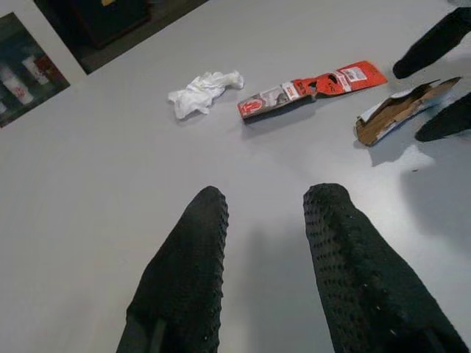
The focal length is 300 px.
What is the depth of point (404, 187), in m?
0.229
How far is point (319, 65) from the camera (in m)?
0.369
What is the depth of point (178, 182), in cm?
30.1
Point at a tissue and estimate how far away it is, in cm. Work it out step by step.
Position in the image: (202, 92)
Edges: (174, 111), (239, 73)
Size in pixels = √((239 − 174)² + (111 − 73)²) = 75 px
True size ≈ 9.5 cm
Distance = focal length × true size / size in pixels = 300 × 9.5 / 75 = 38.0 cm
